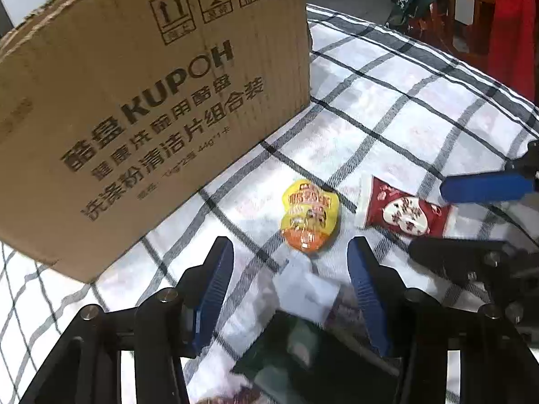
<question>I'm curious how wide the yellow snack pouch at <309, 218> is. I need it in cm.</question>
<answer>3.5 cm, roughly.</answer>
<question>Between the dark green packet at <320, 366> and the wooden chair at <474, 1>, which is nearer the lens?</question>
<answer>The dark green packet is nearer.</answer>
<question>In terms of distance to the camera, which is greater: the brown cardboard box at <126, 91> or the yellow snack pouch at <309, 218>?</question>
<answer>The yellow snack pouch sits farther back.</answer>
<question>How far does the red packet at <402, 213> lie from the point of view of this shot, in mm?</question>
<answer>Roughly 148 mm.</answer>
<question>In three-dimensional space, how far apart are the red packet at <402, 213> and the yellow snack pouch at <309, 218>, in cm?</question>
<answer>It comes to 5.3 cm.</answer>
